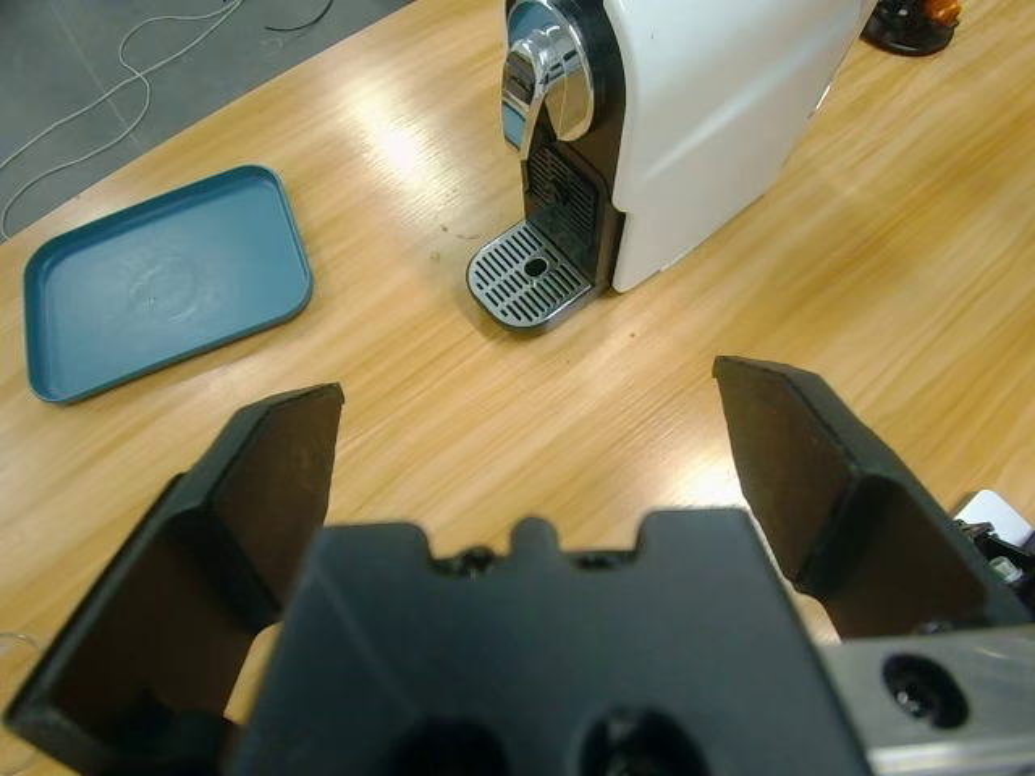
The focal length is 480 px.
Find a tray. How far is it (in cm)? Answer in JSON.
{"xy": [162, 301], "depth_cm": 40.3}
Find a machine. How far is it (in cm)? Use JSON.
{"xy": [712, 115], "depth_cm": 26.6}
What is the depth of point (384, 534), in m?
0.059
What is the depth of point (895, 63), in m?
0.461
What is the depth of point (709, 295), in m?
0.388
